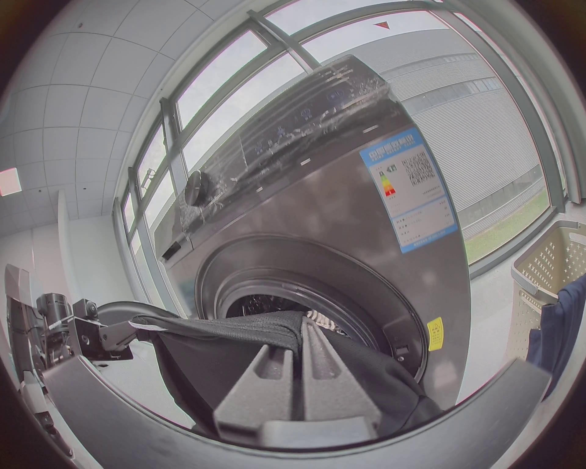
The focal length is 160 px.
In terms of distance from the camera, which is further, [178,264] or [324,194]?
[178,264]

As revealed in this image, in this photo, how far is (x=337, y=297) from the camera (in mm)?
186

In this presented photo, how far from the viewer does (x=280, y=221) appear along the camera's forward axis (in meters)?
0.187

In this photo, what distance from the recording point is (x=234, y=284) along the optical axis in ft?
0.835

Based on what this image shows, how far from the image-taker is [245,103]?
1.015m

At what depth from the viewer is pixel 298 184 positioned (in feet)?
0.557

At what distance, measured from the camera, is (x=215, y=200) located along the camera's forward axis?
0.215 metres

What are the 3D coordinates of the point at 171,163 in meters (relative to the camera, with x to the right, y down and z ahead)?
(-1.237, -0.720, 1.291)

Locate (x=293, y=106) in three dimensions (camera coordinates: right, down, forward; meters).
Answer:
(0.000, -0.146, 0.152)

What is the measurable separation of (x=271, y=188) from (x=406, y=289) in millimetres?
190

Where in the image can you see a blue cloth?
(559, 330)

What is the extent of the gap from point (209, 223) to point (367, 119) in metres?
0.254

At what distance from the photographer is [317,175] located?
160 mm

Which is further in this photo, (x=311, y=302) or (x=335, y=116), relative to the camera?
(x=311, y=302)

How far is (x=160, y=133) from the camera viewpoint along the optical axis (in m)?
1.338

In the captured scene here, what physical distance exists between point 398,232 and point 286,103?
7.49 inches

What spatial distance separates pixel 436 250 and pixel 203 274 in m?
0.364

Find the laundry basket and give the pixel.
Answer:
(542, 256)

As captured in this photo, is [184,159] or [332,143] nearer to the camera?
[332,143]
